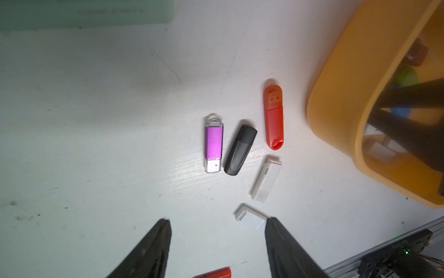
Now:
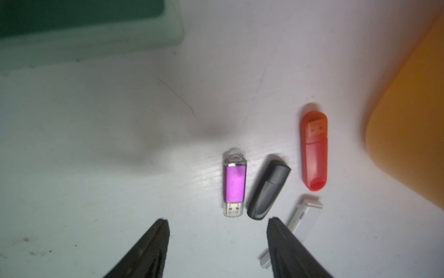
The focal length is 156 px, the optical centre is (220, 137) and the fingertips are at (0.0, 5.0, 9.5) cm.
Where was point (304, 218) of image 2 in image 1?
[268, 173]
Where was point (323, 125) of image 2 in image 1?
[279, 95]
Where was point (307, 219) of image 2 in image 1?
[270, 174]
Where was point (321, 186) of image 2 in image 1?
[280, 145]
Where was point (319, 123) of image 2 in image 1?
[276, 94]
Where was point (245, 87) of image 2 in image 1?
[221, 62]
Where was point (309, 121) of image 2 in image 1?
[269, 92]
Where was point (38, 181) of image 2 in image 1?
[32, 141]
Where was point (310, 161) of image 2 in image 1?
[271, 124]
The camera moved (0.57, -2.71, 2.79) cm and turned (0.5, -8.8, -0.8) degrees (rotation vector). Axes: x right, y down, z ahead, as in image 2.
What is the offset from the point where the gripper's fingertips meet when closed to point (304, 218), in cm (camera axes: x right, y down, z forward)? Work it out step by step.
Match in image 1: (268, 173)
Lens distortion: small
With the camera's turn undone = (268, 173) rotated by (-0.5, 8.8, 0.8) degrees = (295, 178)
Parallax in y = 178 - 218 = -40 px
Pixels from centre = 178 - 137 = 41 px
Depth = (focal length × move down - pixels from centre × move ahead) / parallax = (156 × (-2.71) - 41 × 2.79) / (-40) = (-422.76 - 114.39) / (-40) = -537.15 / (-40) = 13.4 cm
Right of the camera ≈ 7.3 cm
Down from the camera ≈ 6.5 cm
From the fingertips = (right, down, depth) - fingertips = (7.3, 6.5, 13.4) - (0.0, 5.0, 9.5) = (7.3, 1.5, 3.9) cm
If I closed now, would that point be between the fingertips? no
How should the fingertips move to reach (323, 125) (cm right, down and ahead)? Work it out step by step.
Match in image 1: (279, 95)
Lens distortion: small, but non-square pixels can throw off triangulation
Depth ≈ 10.8 cm
Right of the camera = (x - centre x) × depth / focal length = (323 - 220) × 10.8 / 156 = 7.1 cm
Down from the camera = (y - centre y) × depth / focal length = (125 - 137) × 10.8 / 156 = -0.8 cm
From the fingertips = (right, down, depth) - fingertips = (7.1, -0.8, 10.8) - (0.0, 5.0, 9.5) = (7.1, -5.8, 1.3) cm
If I closed now, would that point be between the fingertips? no
